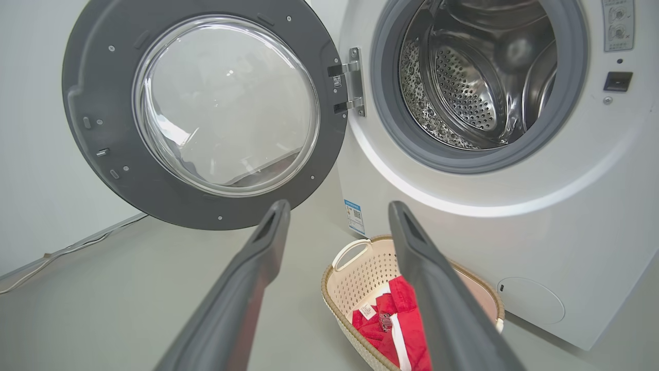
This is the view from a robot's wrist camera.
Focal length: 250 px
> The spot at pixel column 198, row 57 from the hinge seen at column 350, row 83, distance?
28.0 cm
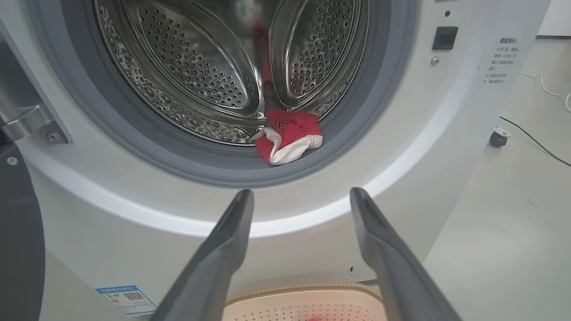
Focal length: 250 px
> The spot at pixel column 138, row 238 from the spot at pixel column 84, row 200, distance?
7.7 cm
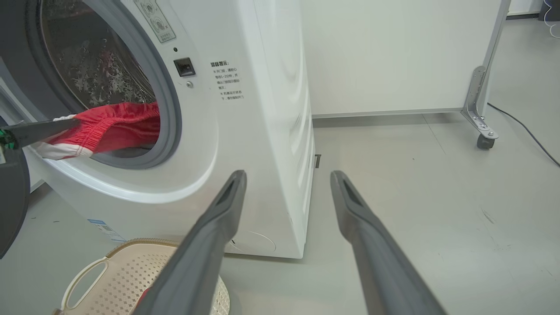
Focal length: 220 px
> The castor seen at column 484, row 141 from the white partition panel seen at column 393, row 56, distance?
40.0 cm
